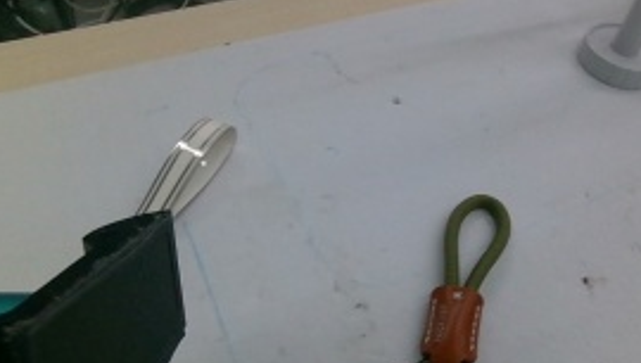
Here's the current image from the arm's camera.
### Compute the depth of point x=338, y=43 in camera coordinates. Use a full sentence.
The range from the camera to point x=338, y=43 is 36.5 cm.

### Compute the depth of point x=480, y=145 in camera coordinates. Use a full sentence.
The range from the camera to point x=480, y=145 is 30.4 cm.

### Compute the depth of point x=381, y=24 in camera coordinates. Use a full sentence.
The range from the camera to point x=381, y=24 is 38.1 cm.

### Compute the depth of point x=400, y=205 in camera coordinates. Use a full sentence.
The range from the camera to point x=400, y=205 is 27.6 cm.

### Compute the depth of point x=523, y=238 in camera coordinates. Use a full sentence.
The range from the camera to point x=523, y=238 is 26.1 cm.

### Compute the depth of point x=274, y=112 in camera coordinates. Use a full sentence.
The range from the camera to point x=274, y=112 is 32.0 cm.

